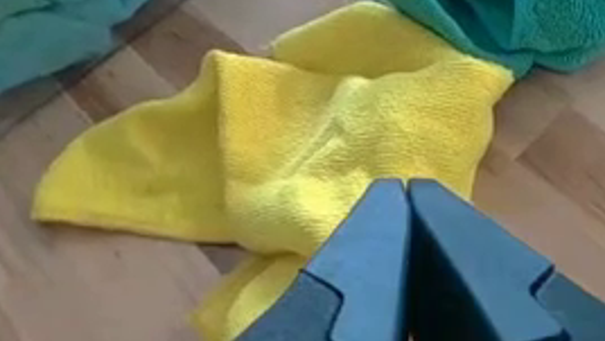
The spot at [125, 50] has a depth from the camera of 0.44 metres.
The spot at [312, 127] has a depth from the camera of 0.35 metres.
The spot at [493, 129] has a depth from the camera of 0.31 metres.
